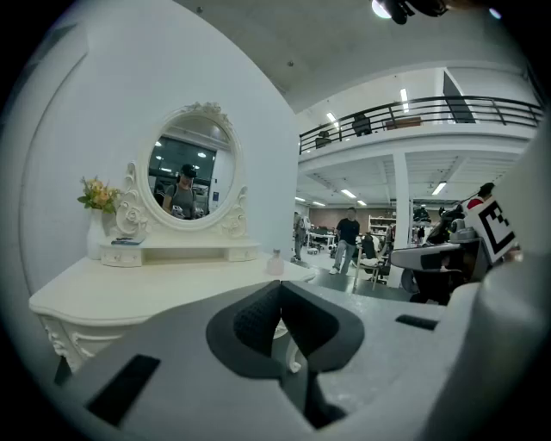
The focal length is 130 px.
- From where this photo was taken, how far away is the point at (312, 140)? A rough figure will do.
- 3.40 m, roughly.
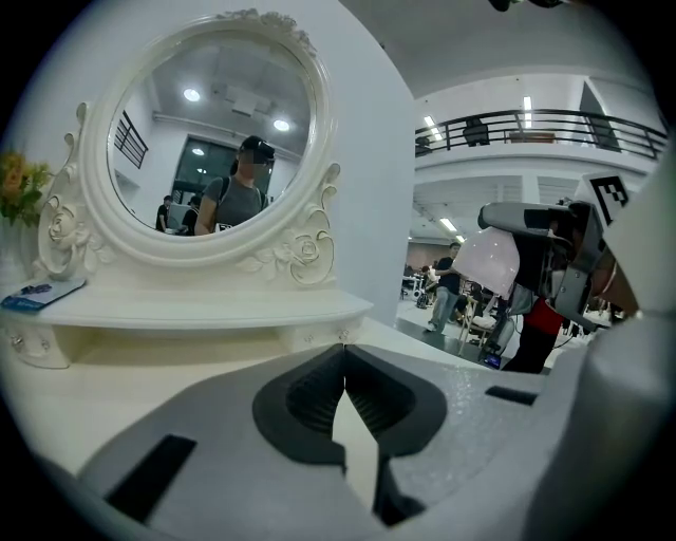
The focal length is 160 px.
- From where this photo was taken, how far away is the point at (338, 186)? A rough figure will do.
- 0.41 m, roughly.
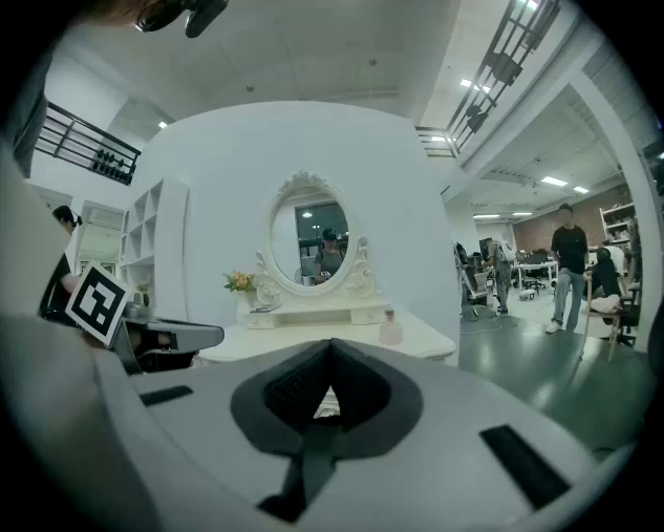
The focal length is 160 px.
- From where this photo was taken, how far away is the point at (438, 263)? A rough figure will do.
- 0.77 m, roughly.
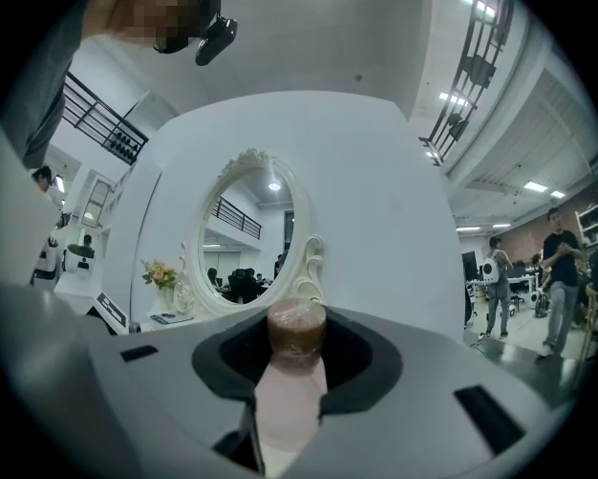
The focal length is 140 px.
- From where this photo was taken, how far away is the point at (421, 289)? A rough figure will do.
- 0.35 m, roughly.
